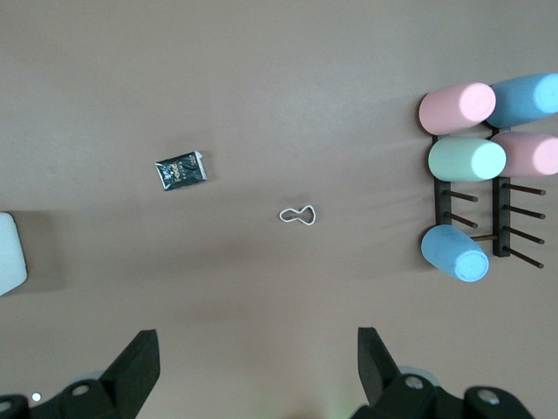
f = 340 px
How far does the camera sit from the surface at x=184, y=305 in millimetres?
654 mm

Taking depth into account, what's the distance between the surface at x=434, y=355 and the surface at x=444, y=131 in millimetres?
441 mm

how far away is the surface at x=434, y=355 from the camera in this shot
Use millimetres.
672 mm

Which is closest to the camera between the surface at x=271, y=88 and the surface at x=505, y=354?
The surface at x=271, y=88

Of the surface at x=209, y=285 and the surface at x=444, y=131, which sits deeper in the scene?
The surface at x=209, y=285

